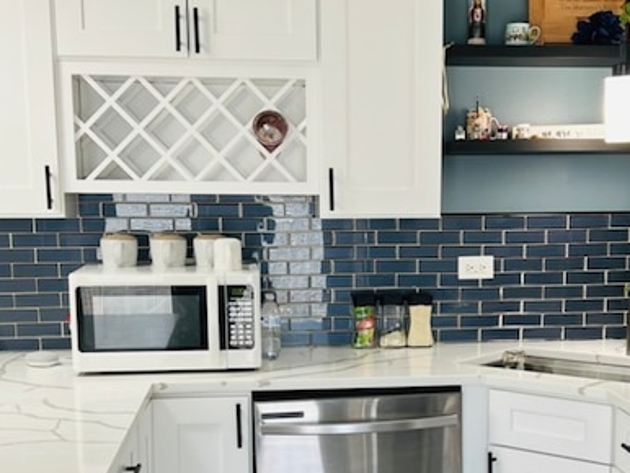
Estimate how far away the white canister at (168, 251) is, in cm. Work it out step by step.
Opposite edges: (149, 251), (187, 251)
Physical size ~ 11.8 cm
Size in the image = 187 - 149 = 38 px
Focal length ~ 1050 px
Depth = focal length * physical size / size in the image = 1050 * 11.8 / 38 = 326.1 cm
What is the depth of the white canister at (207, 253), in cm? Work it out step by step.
Opposite edges: (207, 233), (207, 269)
Physical size ~ 11.6 cm
Size in the image = 269 - 233 = 36 px
Depth = focal length * physical size / size in the image = 1050 * 11.6 / 36 = 338.3 cm
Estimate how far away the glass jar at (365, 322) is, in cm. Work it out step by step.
Opposite edges: (364, 289), (365, 348)
Physical size ~ 19.8 cm
Size in the image = sqrt((365 - 364)**2 + (348 - 289)**2) = 59 px
Depth = focal length * physical size / size in the image = 1050 * 19.8 / 59 = 352.4 cm
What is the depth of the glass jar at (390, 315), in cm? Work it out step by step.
Opposite edges: (392, 289), (393, 348)
Physical size ~ 20.0 cm
Size in the image = sqrt((393 - 392)**2 + (348 - 289)**2) = 59 px
Depth = focal length * physical size / size in the image = 1050 * 20.0 / 59 = 355.9 cm
